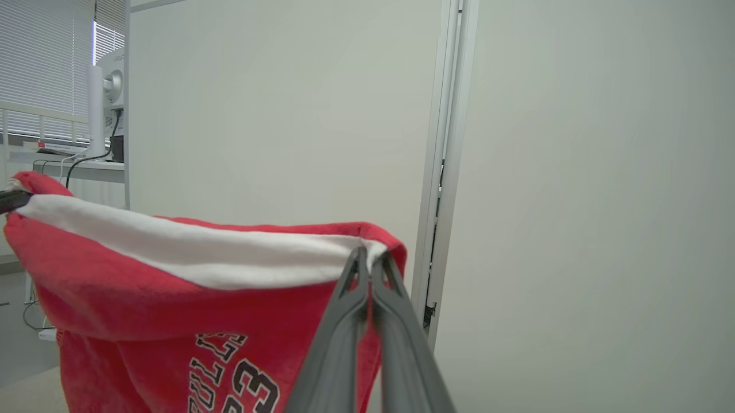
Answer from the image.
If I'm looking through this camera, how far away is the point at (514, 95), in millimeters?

574 mm.

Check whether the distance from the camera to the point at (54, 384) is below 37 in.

Yes.

